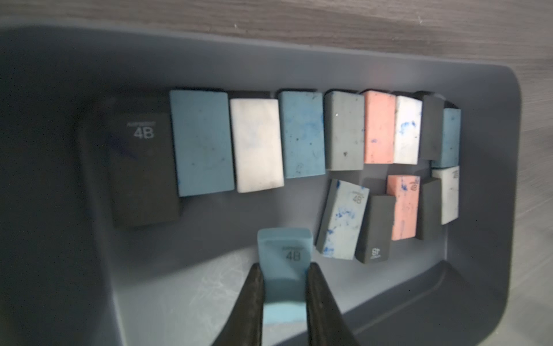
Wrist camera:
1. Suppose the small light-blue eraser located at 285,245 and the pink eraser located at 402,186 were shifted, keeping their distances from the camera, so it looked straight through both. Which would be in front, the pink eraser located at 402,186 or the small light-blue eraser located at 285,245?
the small light-blue eraser
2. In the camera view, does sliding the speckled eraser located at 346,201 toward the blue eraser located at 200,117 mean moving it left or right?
left
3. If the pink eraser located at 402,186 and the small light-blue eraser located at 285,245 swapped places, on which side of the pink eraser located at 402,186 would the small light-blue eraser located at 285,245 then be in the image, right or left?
right
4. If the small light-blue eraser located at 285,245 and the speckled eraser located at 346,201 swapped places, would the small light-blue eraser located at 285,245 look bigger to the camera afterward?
no
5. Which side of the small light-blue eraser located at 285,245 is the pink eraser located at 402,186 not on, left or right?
left
